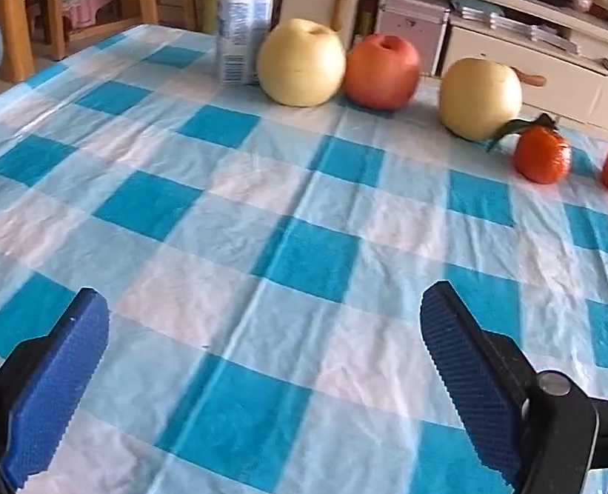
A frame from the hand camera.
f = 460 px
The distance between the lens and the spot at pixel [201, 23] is 61.3 inches.
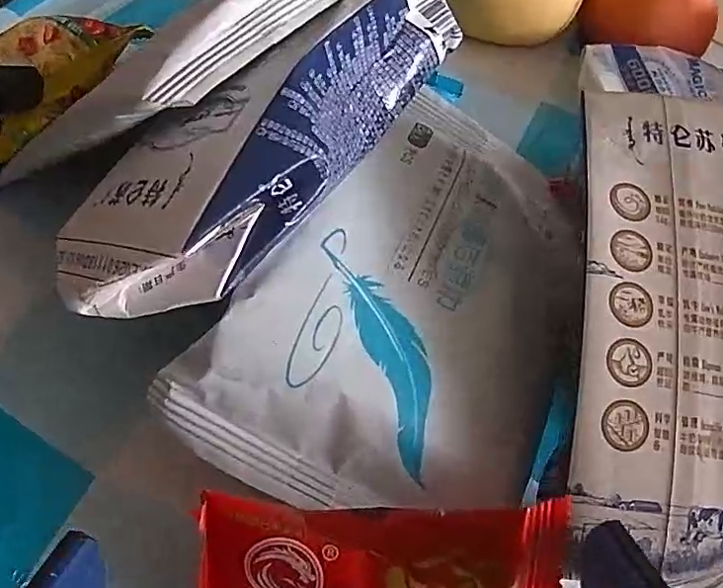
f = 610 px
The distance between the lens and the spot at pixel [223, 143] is 5.2 inches.
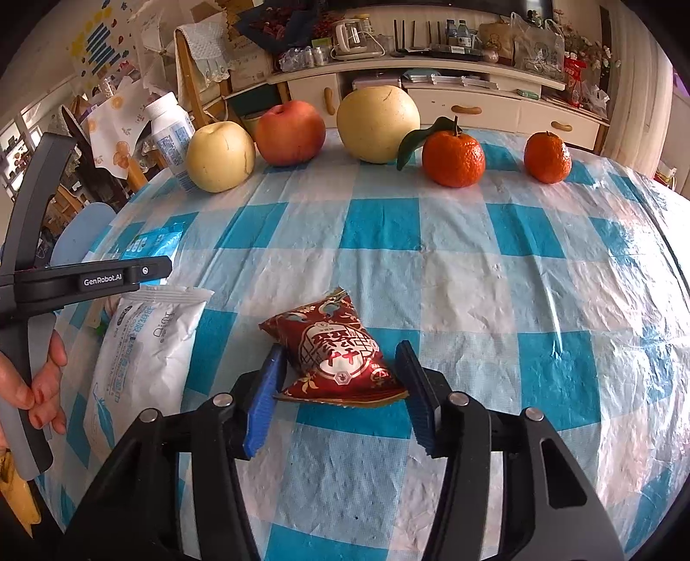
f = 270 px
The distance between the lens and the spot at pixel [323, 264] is 6.8 inches.
